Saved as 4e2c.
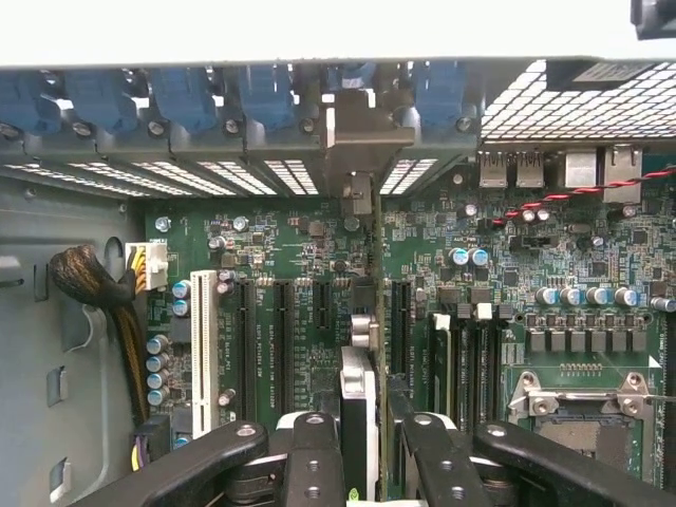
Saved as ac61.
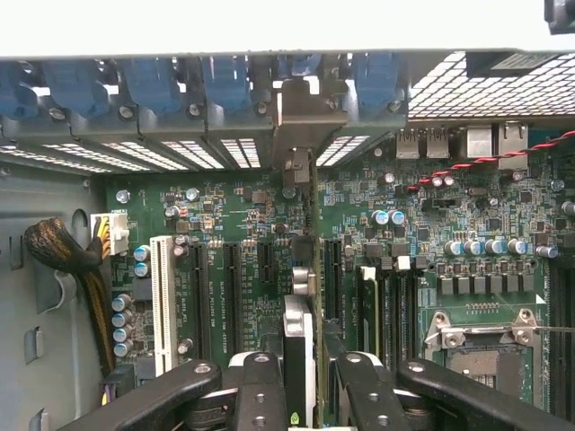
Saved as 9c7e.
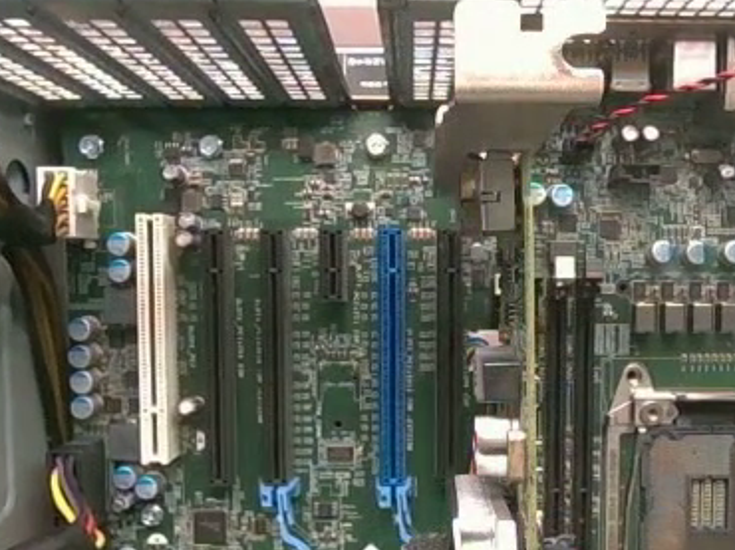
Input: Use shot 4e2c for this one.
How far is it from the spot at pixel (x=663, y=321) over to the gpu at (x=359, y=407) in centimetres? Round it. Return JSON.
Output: {"value_cm": 19}
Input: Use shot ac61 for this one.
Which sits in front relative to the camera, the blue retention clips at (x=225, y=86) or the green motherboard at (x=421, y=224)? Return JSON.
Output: {"value": "blue retention clips"}
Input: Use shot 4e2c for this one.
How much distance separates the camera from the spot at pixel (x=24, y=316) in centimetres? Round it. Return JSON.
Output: {"value_cm": 15}
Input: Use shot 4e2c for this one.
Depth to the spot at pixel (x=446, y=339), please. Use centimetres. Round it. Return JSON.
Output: {"value_cm": 19}
